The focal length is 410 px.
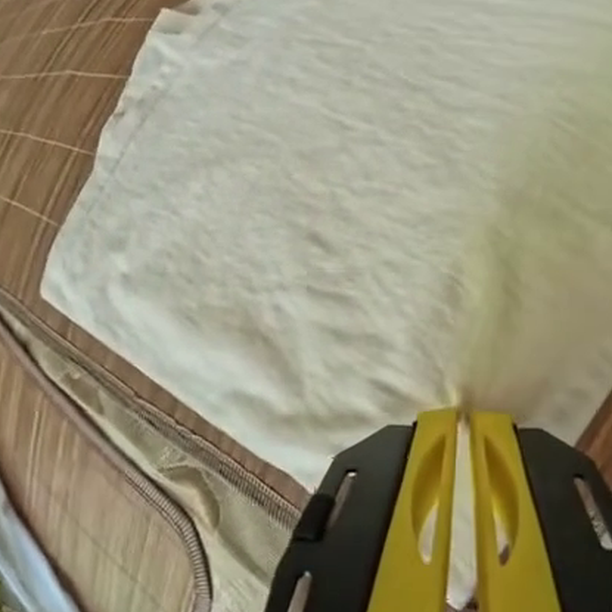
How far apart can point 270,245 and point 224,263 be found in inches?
1.61

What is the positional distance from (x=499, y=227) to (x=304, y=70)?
214 mm

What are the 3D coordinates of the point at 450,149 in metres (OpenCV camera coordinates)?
(0.085, -0.105, 0.259)

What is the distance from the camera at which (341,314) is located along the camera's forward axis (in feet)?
0.89

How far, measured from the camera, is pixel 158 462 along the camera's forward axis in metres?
0.36

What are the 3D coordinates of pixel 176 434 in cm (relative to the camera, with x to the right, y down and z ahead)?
(-11.8, 10.3, 35.7)

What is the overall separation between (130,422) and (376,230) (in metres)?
0.28

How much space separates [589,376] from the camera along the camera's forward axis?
190 millimetres

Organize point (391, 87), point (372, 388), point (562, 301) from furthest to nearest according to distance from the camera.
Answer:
1. point (391, 87)
2. point (372, 388)
3. point (562, 301)

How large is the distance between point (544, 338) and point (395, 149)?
16.2cm

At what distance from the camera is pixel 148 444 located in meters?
0.37

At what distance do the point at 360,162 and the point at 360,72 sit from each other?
0.08 metres

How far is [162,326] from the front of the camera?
0.35 metres

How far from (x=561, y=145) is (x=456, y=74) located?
3.79 inches

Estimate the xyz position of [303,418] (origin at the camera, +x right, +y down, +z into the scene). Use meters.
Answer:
(-0.004, 0.071, 0.270)

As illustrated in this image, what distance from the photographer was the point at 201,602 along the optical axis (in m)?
0.32

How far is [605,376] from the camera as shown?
187 millimetres

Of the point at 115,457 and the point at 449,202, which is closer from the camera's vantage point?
the point at 449,202

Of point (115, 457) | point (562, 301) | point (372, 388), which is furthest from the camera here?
point (115, 457)

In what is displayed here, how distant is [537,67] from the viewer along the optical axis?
0.798 feet

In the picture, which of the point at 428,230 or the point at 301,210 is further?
the point at 301,210

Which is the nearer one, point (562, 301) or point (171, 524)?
point (562, 301)

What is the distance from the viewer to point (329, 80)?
0.32 meters
